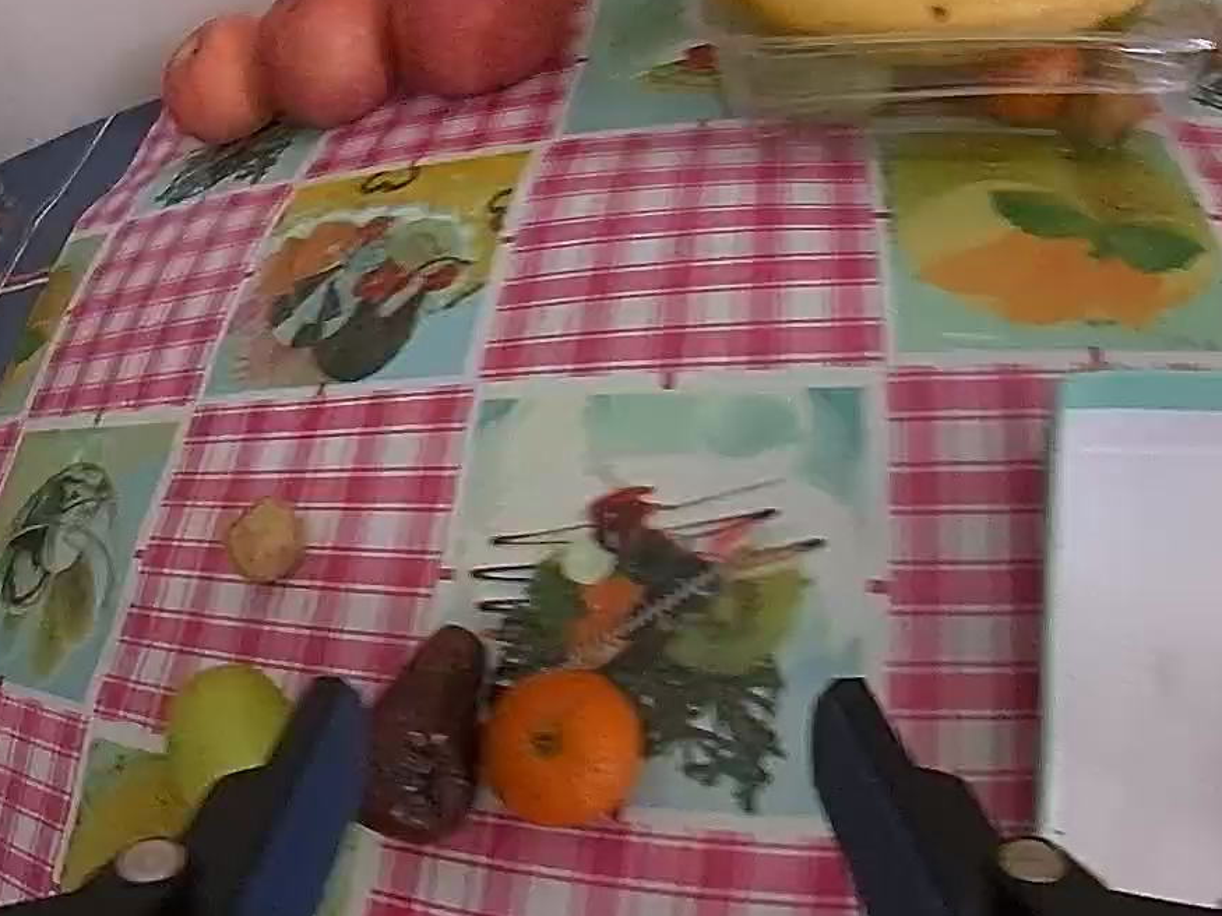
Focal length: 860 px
Prompt: What is the camera-frame offset (left/right, up/down, forward/back) of the little orange at (566,744) relative to the dark fruit at (426,712)? I need it in cm. No need to be exact.
Response: 3 centimeters right, 0 centimeters down, 2 centimeters back

Prompt: Does the little orange at (566,744) measure under 8.7 centimeters across? (yes/no)
Response: Yes

